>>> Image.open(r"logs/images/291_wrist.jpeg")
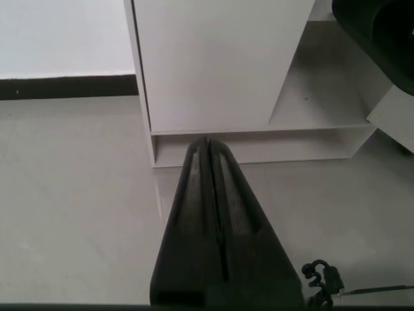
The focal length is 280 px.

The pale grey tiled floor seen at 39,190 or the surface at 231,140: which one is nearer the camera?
Looks like the pale grey tiled floor seen at 39,190.
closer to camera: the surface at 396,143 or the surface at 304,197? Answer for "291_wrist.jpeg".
The surface at 304,197 is nearer the lens.
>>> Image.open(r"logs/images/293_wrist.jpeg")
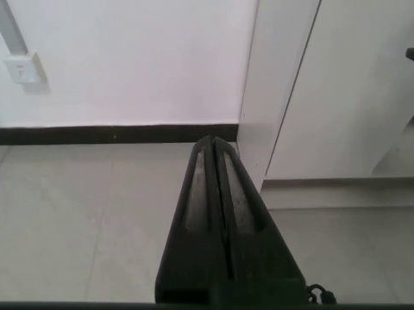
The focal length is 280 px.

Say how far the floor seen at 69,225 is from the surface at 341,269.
About 545mm.
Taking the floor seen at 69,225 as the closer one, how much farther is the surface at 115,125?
The surface at 115,125 is farther by 113mm.
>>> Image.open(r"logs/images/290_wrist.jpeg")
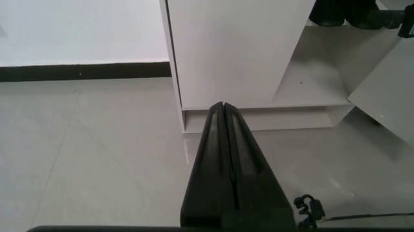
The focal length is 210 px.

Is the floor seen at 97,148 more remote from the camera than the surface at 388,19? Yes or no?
yes
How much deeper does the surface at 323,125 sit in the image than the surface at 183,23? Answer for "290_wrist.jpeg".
272mm, approximately.
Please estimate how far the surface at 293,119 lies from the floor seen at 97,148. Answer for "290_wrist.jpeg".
I'd say 528mm.
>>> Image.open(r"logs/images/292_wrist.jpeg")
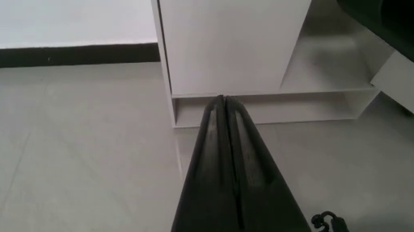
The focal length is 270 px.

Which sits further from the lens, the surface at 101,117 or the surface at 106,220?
The surface at 101,117 is farther.
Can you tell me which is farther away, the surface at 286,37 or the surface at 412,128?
Probably the surface at 412,128.
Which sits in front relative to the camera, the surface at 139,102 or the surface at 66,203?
The surface at 66,203 sits closer.
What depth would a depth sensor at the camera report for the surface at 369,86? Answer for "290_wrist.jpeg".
Its depth is about 425mm.
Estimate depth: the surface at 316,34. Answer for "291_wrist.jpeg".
599mm from the camera.
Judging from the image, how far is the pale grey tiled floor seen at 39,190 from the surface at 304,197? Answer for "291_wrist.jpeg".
Estimated: 519mm.
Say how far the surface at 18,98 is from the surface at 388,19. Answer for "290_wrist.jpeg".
The distance is about 867mm.
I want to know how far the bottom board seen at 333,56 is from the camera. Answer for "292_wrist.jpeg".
Around 541mm.
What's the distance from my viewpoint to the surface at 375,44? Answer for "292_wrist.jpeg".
Roughly 499mm.
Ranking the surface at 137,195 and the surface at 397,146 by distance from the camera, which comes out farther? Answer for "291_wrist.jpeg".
The farther one is the surface at 397,146.
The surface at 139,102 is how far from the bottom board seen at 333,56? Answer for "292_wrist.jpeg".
It comes to 433mm.
